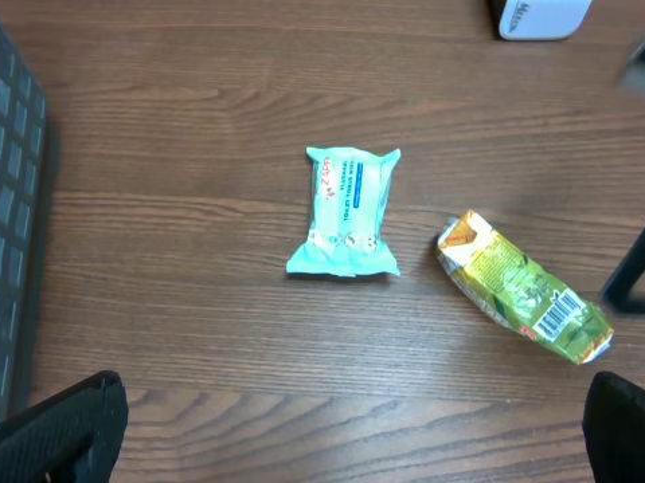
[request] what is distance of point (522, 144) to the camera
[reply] 40.8 cm
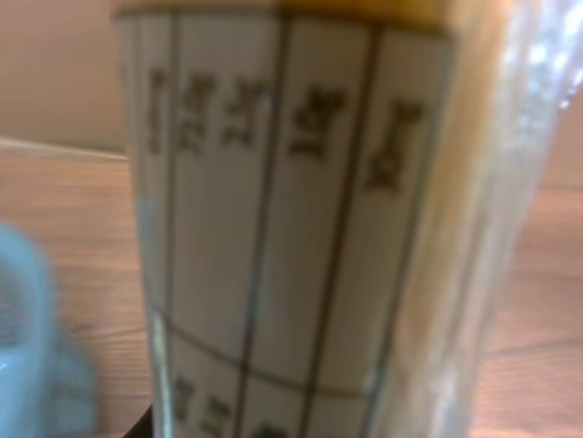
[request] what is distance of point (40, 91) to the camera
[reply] 52.8 cm
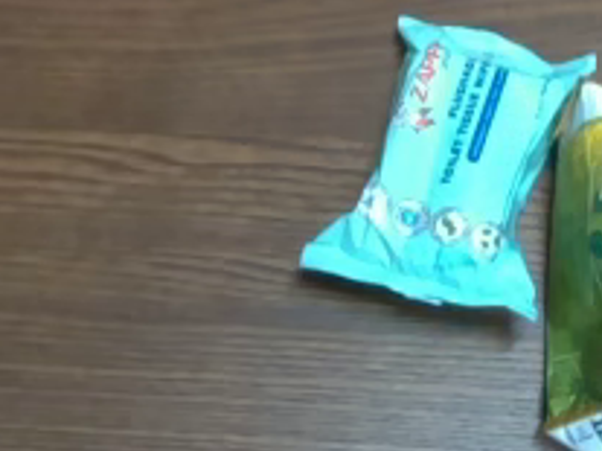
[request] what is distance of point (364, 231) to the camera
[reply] 34.3 cm
